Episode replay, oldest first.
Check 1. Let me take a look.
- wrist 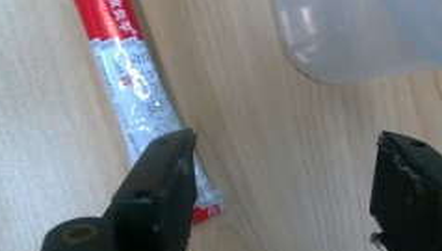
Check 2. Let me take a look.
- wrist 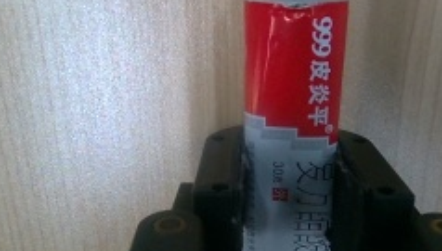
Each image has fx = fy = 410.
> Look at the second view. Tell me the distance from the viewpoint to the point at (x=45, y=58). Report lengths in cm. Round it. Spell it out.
Ten centimetres
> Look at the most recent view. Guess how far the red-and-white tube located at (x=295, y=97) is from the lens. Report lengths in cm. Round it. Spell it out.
Eight centimetres
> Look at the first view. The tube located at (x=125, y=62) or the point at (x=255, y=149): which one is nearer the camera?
The tube located at (x=125, y=62)
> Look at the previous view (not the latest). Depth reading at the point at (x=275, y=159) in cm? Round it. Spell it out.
Nineteen centimetres
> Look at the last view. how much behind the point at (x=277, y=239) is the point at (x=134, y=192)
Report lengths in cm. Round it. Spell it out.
Two centimetres
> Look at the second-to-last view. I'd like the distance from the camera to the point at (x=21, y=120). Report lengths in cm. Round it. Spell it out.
Seventeen centimetres
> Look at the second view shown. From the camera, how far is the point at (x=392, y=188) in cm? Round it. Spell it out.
Seven centimetres
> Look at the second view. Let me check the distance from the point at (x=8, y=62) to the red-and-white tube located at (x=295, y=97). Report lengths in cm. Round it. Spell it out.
Seven centimetres
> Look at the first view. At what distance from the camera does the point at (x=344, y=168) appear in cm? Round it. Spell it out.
Twenty centimetres
